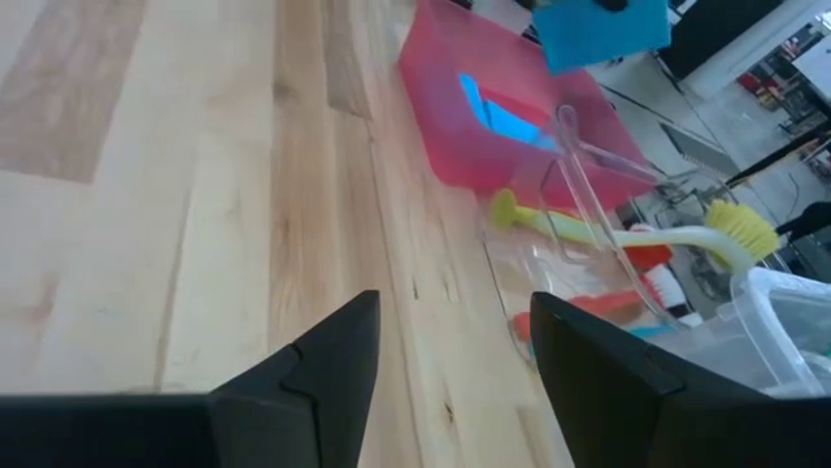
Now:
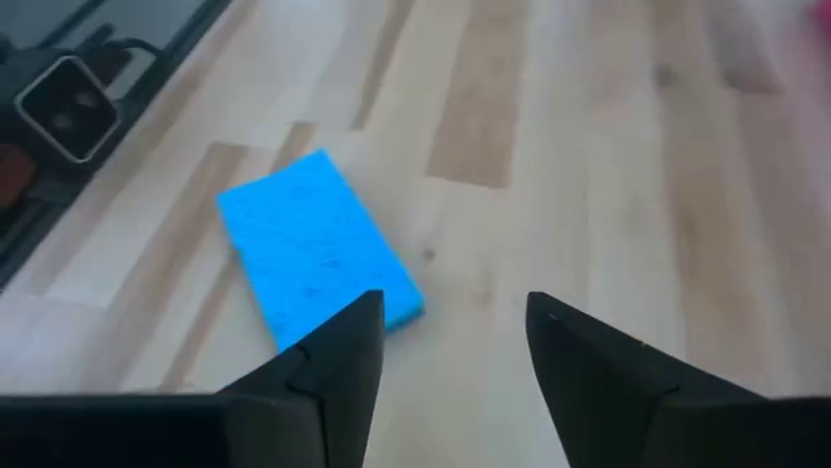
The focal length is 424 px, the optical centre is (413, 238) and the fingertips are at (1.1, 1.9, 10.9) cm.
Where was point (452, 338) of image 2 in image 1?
out of view
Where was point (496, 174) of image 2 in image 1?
[78, 167]
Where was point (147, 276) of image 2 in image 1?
out of view
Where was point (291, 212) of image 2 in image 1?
out of view
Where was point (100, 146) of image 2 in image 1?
out of view
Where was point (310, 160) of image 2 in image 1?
out of view
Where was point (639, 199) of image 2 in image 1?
[240, 199]
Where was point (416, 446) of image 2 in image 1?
out of view
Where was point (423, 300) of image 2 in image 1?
out of view
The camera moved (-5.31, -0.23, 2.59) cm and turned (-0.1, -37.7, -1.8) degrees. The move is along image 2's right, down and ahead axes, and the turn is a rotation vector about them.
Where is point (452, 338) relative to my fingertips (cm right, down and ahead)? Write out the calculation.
Same point in image 1: out of view, so can't triangulate
Estimated depth ≈ 19.9 cm
Right of the camera = (x − centre x) × depth ÷ focal length = (452 − 413) × 19.9 ÷ 424 = 1.8 cm
Down from the camera = (y − centre y) × depth ÷ focal length = (338 − 238) × 19.9 ÷ 424 = 4.7 cm
Offset = (right, down, depth) − fingertips = (1.8, 4.7, 19.9) − (1.1, 1.9, 10.9) = (0.7, 2.8, 9.0) cm
Would closing now pinch that exact spot? no
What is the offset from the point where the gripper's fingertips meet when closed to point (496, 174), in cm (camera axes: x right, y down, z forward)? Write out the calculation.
Same point in image 1: (78, 167)
Lens distortion: small
Without the rotation = (78, 167) rotated by (0.1, 37.7, 1.8) degrees = (410, 177)
Parallax in x = 410 − 496 = -86 px
Pixels from centre = 410 − 413 = -3 px
Depth = (focal length × move right − pixels from centre × move ahead) ÷ parallax = (424 × (-5.31) − (-3) × 2.59) ÷ (-86) = (-2251.44 − (-7.77)) ÷ (-86) = -2243.67 ÷ (-86) = 26.1 cm
Right of the camera = (x − centre x) × depth ÷ focal length = (496 − 413) × 26.1 ÷ 424 = 5.1 cm
Down from the camera = (y − centre y) × depth ÷ focal length = (174 − 238) × 26.1 ÷ 424 = -3.9 cm
Offset = (right, down, depth) − fingertips = (5.1, -3.9, 26.1) − (1.1, 1.9, 10.9) = (4.0, -5.8, 15.2) cm
Would closing now pinch that exact spot? no
